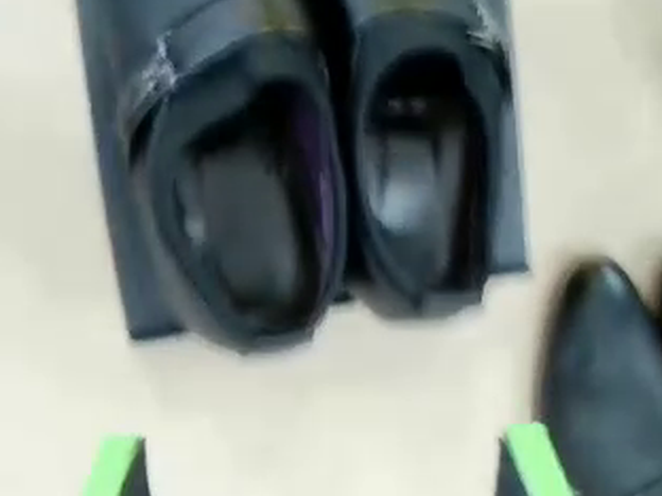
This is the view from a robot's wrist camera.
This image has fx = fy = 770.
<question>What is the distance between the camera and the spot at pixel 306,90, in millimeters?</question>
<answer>262 millimeters</answer>
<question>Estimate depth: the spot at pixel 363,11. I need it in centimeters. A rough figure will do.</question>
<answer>27 centimeters</answer>
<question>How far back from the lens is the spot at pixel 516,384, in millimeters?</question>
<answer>460 millimeters</answer>
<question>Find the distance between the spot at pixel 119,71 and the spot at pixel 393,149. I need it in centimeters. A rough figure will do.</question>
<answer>12 centimeters</answer>
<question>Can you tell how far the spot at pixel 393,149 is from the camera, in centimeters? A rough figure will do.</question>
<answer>30 centimeters</answer>
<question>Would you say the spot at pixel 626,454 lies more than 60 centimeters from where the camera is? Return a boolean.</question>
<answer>False</answer>
